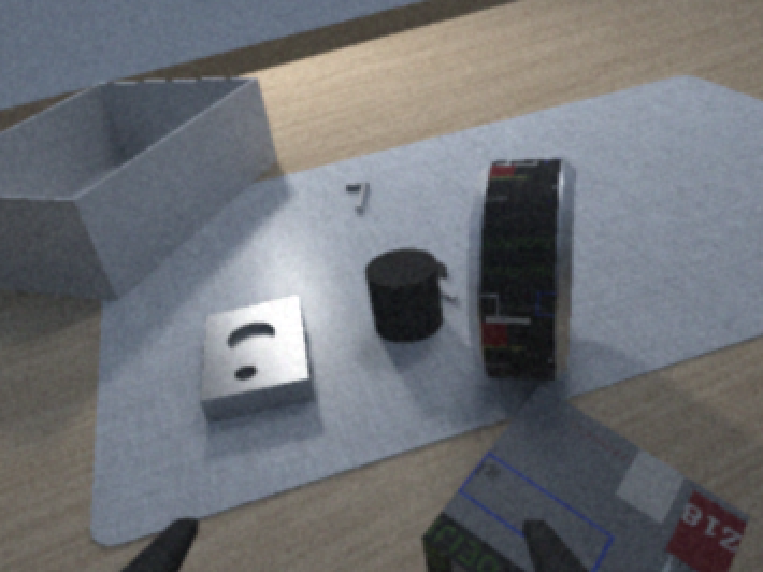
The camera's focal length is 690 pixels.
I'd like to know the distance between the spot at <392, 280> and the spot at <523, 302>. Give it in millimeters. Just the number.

83

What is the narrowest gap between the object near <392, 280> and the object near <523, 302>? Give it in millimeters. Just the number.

23

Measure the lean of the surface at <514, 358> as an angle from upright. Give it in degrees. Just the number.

17

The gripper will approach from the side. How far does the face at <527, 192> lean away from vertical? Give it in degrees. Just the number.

72

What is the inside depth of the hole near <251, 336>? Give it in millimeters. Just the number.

4

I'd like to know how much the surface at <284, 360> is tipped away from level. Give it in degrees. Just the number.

0

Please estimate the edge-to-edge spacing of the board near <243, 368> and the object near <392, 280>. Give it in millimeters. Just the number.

33

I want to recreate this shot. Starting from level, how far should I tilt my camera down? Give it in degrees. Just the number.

32

